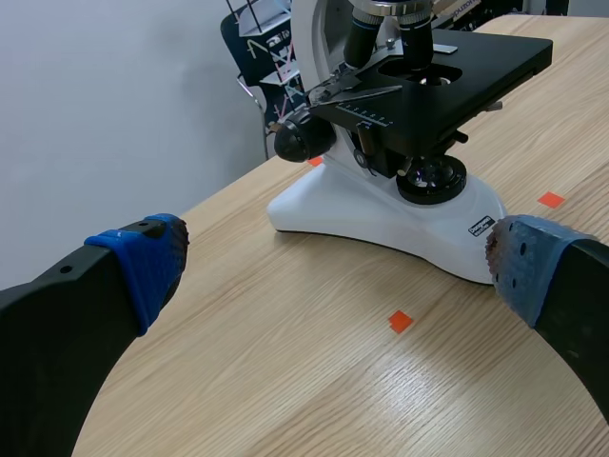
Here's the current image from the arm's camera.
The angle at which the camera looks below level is 40°.
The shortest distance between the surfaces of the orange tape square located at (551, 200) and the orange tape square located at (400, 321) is 19cm.
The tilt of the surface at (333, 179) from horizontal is 19°.
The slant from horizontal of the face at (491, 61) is 5°.
